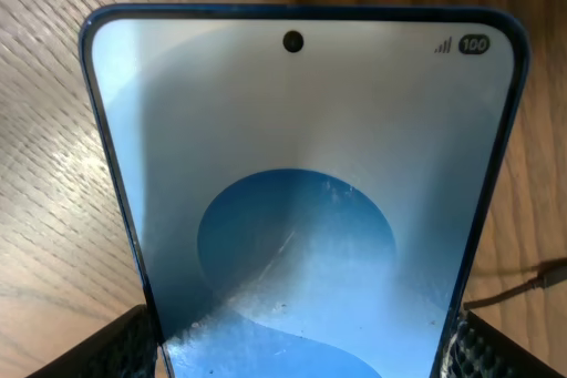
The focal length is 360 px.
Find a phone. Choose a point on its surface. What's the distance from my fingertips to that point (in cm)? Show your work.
Where the fingertips would meet: at (300, 327), depth ≈ 9.5 cm
Phone: at (305, 123), depth ≈ 6.4 cm
Forward = object depth - fingertip depth = 6.4 - 9.5 = -3.1 cm
Right of the fingertips ≈ 0.1 cm
Down from the fingertips ≈ -4.7 cm
Total distance = sqrt(forward^2 + right^2 + down^2) = sqrt((-3.1)^2 + 0.1^2 + (-4.7)^2) = 5.6 cm
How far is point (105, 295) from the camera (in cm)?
20.0
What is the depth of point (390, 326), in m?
0.08
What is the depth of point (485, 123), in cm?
6.2
